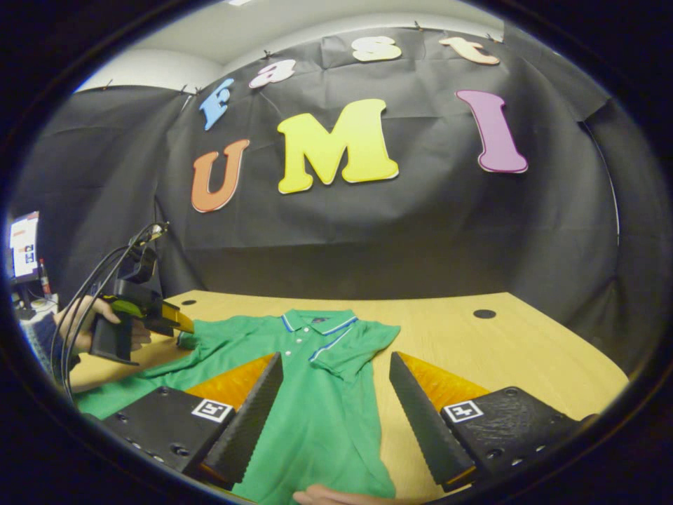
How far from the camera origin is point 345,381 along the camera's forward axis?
253 millimetres

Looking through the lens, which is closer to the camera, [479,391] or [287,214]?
[479,391]

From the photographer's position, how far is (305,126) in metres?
0.607

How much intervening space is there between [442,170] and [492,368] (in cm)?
49.7

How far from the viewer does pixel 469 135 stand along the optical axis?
0.434 metres

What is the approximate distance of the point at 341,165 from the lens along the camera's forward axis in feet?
1.892

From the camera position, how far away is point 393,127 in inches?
20.39

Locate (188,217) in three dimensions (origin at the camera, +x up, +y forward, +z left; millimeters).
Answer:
(162, 748, 592)

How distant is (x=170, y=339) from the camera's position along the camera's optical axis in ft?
1.195

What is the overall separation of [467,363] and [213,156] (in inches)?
41.07

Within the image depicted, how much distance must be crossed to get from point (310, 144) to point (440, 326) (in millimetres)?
647

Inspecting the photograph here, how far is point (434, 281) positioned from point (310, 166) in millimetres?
503

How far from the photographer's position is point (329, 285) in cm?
63.8

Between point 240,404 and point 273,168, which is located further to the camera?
point 273,168

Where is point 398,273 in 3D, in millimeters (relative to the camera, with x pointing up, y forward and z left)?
(-62, 579, -165)

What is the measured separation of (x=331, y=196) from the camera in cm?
58.9

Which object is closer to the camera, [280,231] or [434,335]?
[434,335]

